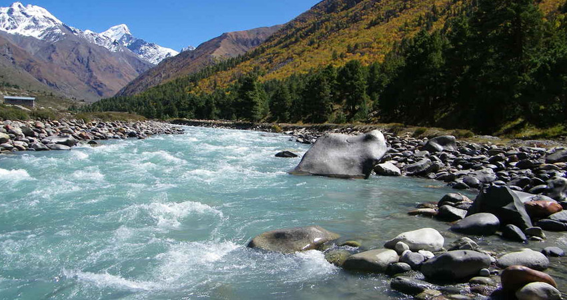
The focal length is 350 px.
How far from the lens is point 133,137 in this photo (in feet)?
117

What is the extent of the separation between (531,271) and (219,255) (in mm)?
5234

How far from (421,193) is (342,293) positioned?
8.24 meters

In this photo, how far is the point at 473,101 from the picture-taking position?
3231 centimetres

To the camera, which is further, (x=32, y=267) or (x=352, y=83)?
(x=352, y=83)

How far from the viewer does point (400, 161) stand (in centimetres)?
1892

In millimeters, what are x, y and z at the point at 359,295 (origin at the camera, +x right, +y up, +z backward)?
(1138, -2190, -5281)

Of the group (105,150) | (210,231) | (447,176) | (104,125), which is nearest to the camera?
(210,231)

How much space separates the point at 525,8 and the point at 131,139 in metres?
34.9

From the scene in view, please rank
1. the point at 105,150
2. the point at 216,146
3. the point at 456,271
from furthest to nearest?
the point at 216,146 > the point at 105,150 > the point at 456,271

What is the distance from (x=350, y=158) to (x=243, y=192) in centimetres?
595

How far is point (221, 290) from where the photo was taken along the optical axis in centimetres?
563

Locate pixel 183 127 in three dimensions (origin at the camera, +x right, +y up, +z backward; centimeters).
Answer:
(-2057, 475, -7250)

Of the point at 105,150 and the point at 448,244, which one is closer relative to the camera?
the point at 448,244

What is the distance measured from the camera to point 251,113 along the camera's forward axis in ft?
257

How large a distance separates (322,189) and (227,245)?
6329 millimetres

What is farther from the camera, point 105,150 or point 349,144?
point 105,150

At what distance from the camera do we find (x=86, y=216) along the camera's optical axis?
941cm

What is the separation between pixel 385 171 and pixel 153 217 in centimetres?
1100

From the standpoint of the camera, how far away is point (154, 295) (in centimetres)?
551

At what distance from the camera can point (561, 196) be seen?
969cm

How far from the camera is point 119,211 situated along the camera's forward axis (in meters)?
9.95

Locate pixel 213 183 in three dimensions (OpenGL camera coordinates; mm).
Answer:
(-2820, -1336, -14219)
